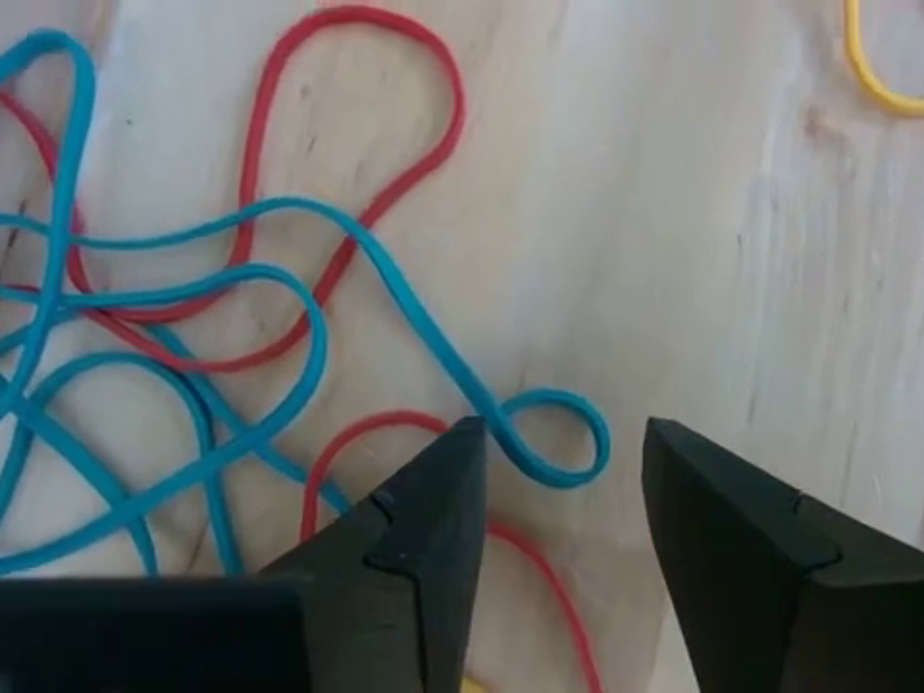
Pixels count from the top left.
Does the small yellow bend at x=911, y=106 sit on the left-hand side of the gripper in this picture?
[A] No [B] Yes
[A]
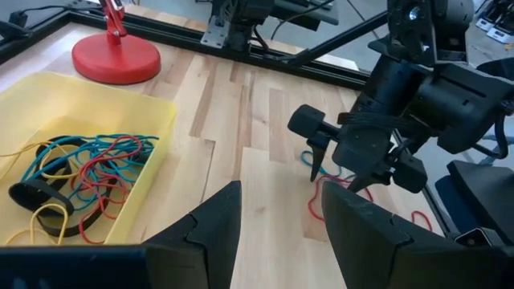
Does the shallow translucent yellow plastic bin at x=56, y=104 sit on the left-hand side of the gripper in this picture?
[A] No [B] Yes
[B]
